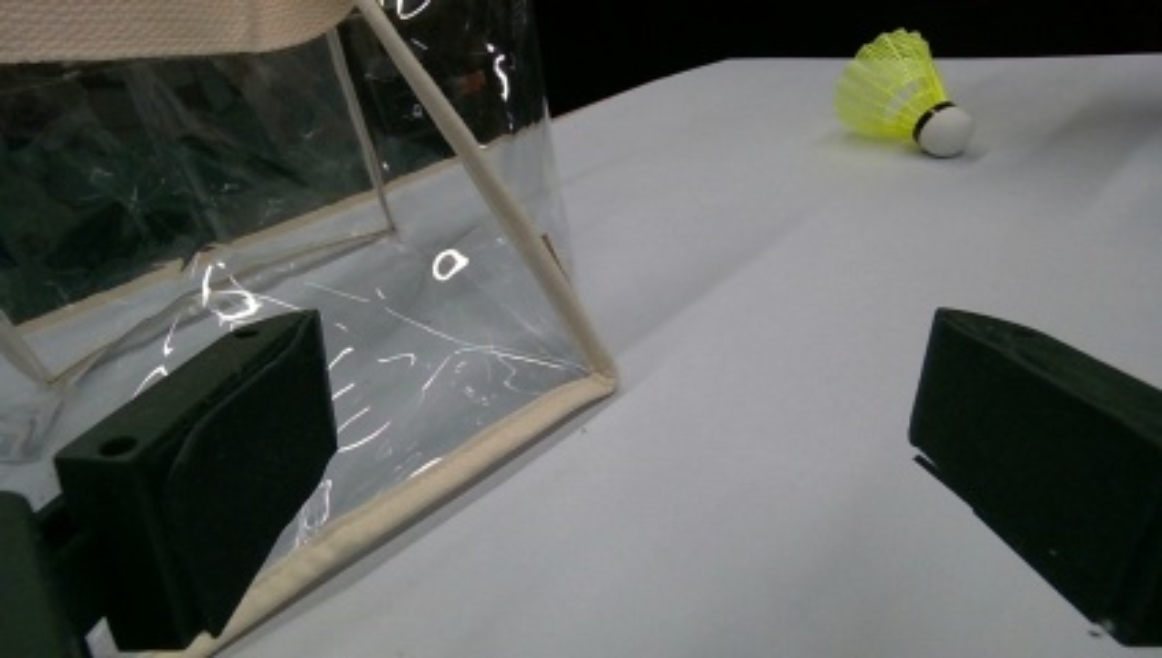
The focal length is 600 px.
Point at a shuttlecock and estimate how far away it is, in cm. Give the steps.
Position in the image: (894, 102)
Edge pixels: (863, 48), (924, 150)
Apparent size = √((924 − 863)² + (150 − 48)²) = 119 px
Real size ≈ 7.5 cm
Distance from the camera = focal length × real size / apparent size = 600 × 7.5 / 119 = 37.8 cm
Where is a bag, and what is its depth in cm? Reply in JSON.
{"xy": [275, 157], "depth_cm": 36.9}
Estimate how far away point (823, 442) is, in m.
0.18
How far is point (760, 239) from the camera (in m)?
0.30
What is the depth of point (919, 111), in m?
0.35
